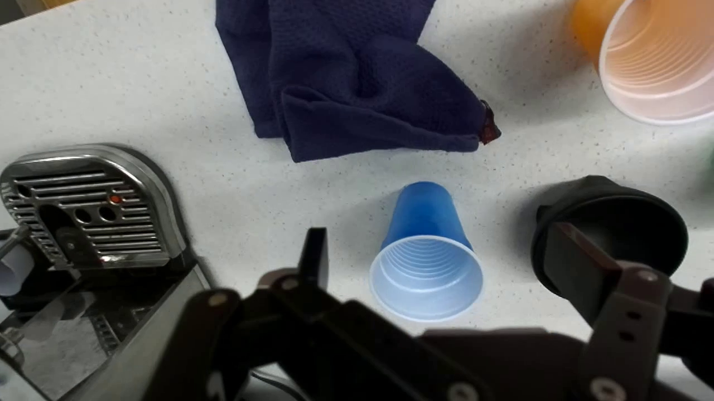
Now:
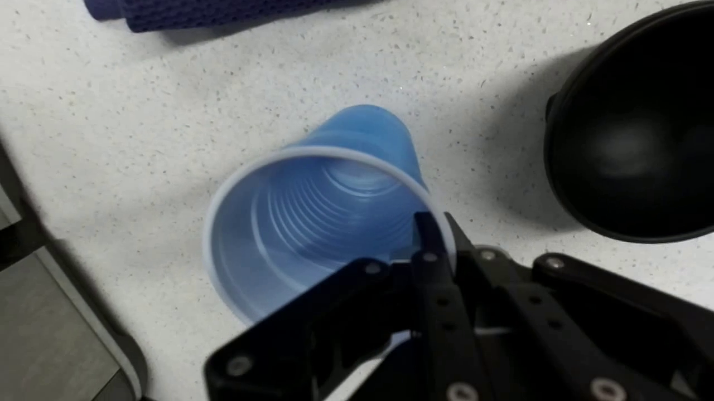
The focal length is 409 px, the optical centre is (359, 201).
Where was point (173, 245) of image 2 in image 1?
[280, 266]
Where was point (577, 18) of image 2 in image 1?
[559, 166]
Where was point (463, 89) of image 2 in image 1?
[486, 196]
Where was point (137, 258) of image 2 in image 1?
[254, 272]
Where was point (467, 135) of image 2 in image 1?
[486, 221]
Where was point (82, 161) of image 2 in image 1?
[229, 212]
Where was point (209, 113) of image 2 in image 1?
[320, 193]
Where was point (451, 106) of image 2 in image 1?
[478, 204]
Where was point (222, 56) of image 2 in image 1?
[336, 163]
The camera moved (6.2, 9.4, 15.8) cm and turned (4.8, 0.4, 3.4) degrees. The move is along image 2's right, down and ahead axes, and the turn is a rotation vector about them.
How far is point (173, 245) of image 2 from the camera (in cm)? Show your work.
In image 1: (280, 266)
Lens distortion: small
Without the rotation = (280, 266) rotated by (-4.8, -0.4, -3.4) degrees = (281, 307)
Shift in x = 281 - 173 = 108 px
Pixels from centre = 281 - 359 = -78 px
Depth = (focal length * move right - pixels from centre * move ahead) / shift = (409 * 6.2 - (-78) * 15.8) / 108 = (2535.8 - (-1232.4)) / 108 = 3768.2 / 108 = 34.9 cm
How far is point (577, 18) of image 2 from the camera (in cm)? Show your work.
In image 1: (559, 166)
Lens distortion: small
Without the rotation = (559, 166) rotated by (-4.8, -0.4, -3.4) degrees = (553, 189)
Shift in y = 189 - 18 = 171 px
Pixels from centre = 189 - 201 = -12 px
Depth = (focal length * move down - pixels from centre * move ahead) / shift = (409 * 9.4 - (-12) * 15.8) / 171 = (3844.6 - (-189.6)) / 171 = 4034.2 / 171 = 23.6 cm
